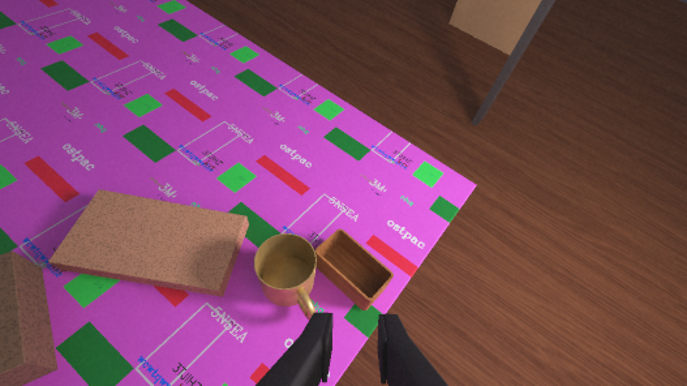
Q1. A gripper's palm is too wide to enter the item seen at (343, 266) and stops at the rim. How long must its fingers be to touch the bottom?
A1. 0.042 meters

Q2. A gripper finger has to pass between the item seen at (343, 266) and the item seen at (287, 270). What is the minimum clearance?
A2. 0.007 meters

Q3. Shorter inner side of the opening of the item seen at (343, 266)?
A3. 0.045 meters

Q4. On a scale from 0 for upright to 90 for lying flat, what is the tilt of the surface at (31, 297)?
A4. 0°

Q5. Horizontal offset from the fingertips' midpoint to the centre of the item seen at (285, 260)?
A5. 0.134 meters

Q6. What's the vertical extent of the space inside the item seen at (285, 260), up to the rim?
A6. 0.065 meters

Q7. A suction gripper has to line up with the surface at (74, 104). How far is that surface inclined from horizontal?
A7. 0°

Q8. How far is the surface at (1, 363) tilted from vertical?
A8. 89°

